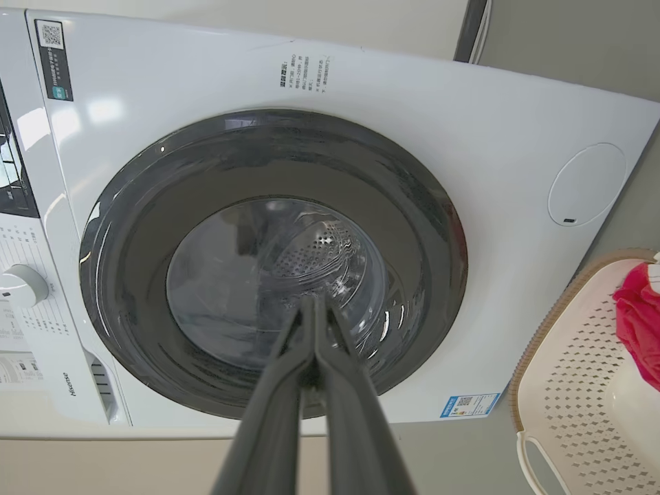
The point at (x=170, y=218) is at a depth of 36.1 cm.
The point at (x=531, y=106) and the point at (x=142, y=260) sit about 46.6 cm from each other.
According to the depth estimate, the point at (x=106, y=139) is 33.3 cm from the camera.
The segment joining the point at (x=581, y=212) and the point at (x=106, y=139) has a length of 56.8 cm.
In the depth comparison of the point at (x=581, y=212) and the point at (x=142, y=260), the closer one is the point at (x=142, y=260).
